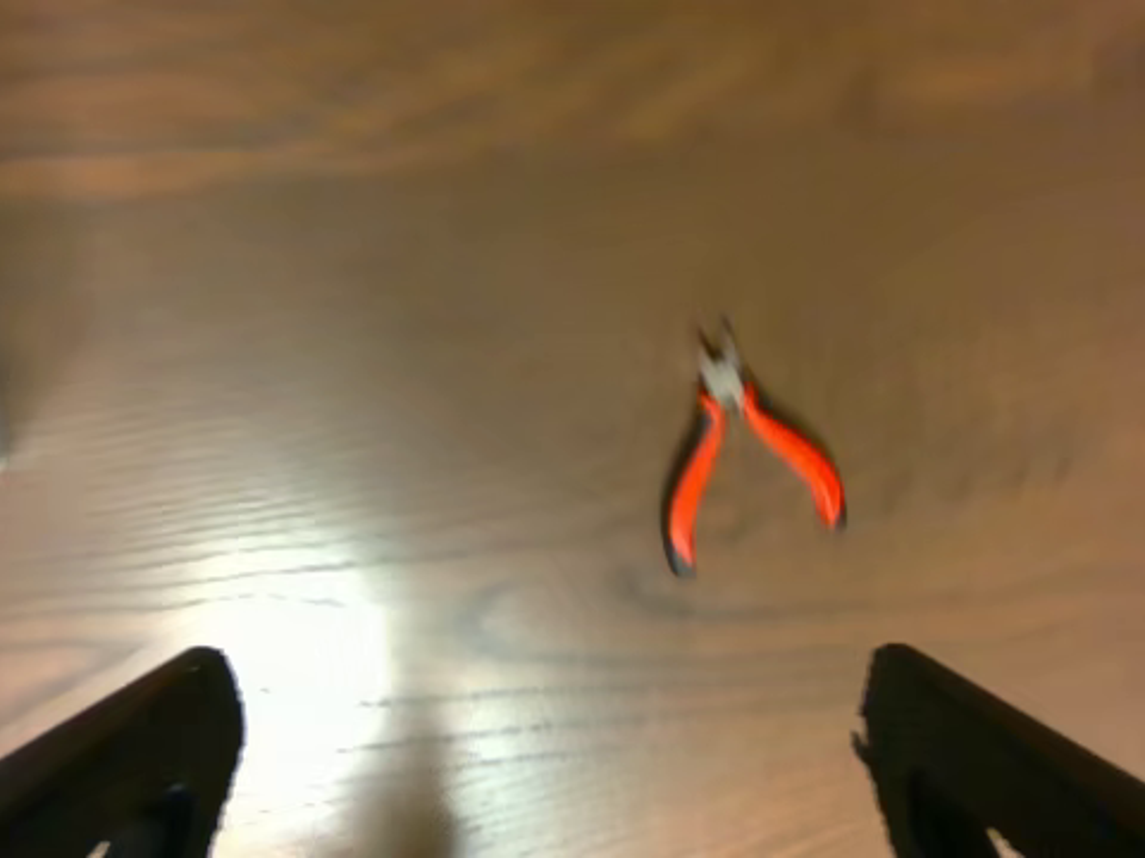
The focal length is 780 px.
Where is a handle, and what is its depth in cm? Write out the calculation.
Location: (704, 432)
Edge pixels: (671, 569), (708, 396)
Span in the image = √((708 − 671)² + (569 − 396)²) = 177 px
Physical span ≈ 7.8 cm
Distance = focal length × physical span / span in the image = 780 × 7.8 / 177 = 34.4 cm
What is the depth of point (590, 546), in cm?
34.3
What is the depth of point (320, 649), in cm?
34.0
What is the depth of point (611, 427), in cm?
33.2
